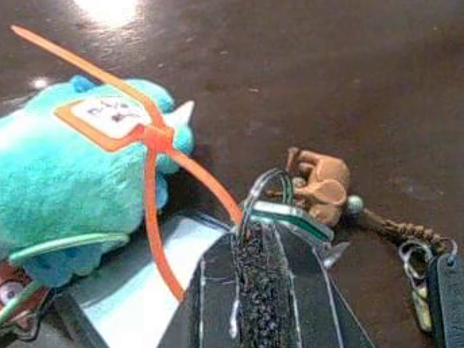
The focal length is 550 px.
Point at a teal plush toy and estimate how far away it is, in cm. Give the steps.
Location: (45, 200)
Endpoints: (14, 113), (101, 254)
Apparent size = √((101 − 14)² + (254 − 113)²) = 166 px
Actual size ≈ 5.7 cm
Distance from the camera = focal length × actual size / apparent size = 550 × 5.7 / 166 = 18.9 cm
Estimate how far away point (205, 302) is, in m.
0.086
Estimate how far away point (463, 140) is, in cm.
22.2
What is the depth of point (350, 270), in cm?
20.0
